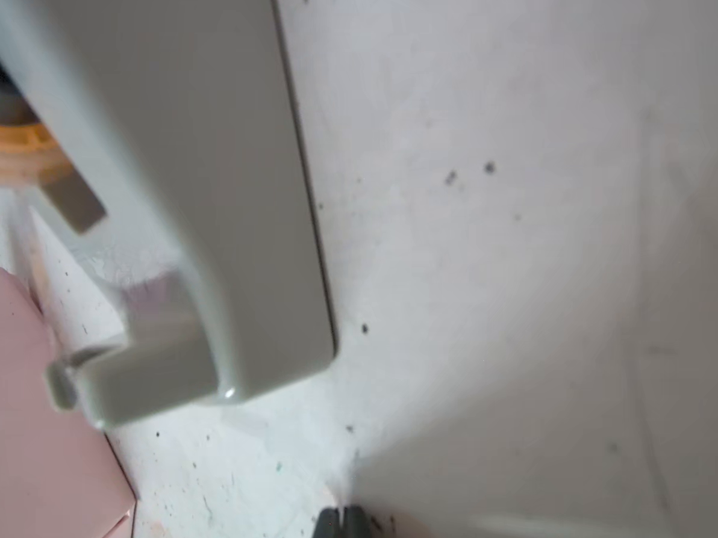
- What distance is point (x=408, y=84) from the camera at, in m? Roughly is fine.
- I'd say 0.06 meters.
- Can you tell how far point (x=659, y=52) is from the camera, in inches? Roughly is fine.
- About 2 inches from the camera.
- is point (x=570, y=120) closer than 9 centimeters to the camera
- Yes
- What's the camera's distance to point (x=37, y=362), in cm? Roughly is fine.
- That's 24 centimeters.
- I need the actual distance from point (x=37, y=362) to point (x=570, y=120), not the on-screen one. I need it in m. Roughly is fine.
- Estimated: 0.31 meters.
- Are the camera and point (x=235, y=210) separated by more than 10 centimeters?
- No
